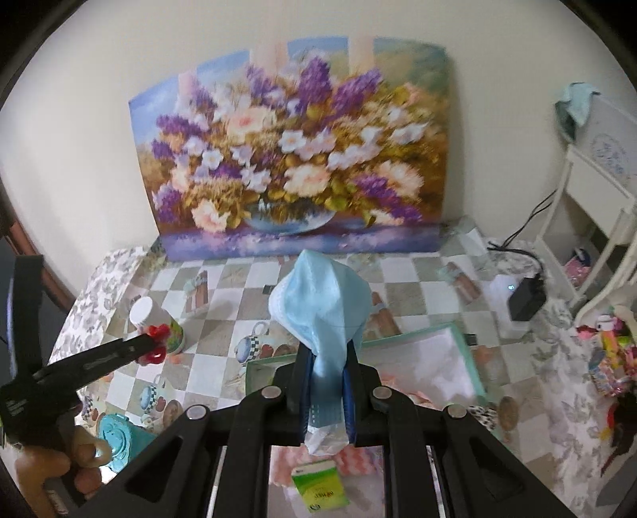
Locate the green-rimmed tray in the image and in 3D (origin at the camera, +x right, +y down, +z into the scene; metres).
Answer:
(459, 340), at (0.192, 0.084, 0.298)

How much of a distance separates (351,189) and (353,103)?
0.148 m

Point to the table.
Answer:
(414, 274)

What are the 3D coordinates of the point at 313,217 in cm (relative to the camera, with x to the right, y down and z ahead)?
(-1.5, -11.2, 42.6)

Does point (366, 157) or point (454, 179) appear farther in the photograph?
point (454, 179)

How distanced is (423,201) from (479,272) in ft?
0.572

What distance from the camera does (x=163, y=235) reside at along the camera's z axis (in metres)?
0.463

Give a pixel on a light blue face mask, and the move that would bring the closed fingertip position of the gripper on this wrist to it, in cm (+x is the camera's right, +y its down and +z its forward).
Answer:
[322,307], offset (-0.1, -2.7, -4.0)

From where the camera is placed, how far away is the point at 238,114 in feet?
1.046

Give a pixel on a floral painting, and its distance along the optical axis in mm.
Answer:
(294,159), 365 mm

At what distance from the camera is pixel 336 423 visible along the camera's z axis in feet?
0.334

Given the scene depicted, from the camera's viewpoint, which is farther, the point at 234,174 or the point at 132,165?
the point at 132,165

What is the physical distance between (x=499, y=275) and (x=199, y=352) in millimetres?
533

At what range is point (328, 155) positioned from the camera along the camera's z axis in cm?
36.0

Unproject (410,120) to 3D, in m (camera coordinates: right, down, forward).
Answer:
(0.140, -0.254, 0.309)

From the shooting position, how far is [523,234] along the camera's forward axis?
1.481ft

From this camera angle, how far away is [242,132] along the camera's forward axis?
338 mm

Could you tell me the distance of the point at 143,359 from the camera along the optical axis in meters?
0.175

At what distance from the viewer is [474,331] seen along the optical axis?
0.326 m

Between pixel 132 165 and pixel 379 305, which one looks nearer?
pixel 379 305

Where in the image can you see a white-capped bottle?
(153, 320)
